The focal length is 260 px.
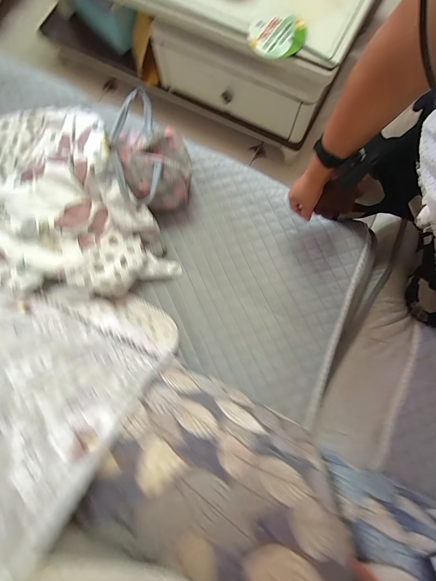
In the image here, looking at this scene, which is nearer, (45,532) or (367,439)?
(45,532)

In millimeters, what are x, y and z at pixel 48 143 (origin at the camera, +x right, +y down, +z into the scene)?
(-470, -408, 735)

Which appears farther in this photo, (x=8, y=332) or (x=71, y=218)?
(x=71, y=218)

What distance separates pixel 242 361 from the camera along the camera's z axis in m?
0.633

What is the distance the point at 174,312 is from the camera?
2.200 feet

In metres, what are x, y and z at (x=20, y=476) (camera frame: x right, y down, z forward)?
(-0.202, 0.190, 0.270)

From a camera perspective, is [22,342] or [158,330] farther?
[158,330]

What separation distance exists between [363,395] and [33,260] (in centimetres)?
81.5

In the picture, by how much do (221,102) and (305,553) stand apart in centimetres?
126.0

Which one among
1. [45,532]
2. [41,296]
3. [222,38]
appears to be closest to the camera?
[45,532]

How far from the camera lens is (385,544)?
37.6cm

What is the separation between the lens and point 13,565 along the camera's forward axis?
215mm

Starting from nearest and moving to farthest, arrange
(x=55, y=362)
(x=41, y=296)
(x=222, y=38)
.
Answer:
1. (x=55, y=362)
2. (x=41, y=296)
3. (x=222, y=38)

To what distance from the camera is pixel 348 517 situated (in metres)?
0.404

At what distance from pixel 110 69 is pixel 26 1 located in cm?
48.7

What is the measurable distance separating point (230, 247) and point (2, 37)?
160.0 cm

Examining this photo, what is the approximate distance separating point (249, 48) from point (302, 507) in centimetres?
108.4

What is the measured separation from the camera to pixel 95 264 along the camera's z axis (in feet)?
1.969

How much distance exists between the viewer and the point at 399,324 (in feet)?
2.215

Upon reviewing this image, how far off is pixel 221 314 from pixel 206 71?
857 mm

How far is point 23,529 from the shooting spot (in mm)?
234

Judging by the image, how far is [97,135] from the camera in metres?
0.580

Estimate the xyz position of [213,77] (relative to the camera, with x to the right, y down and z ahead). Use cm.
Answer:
(-1.6, -74.6, 92.5)
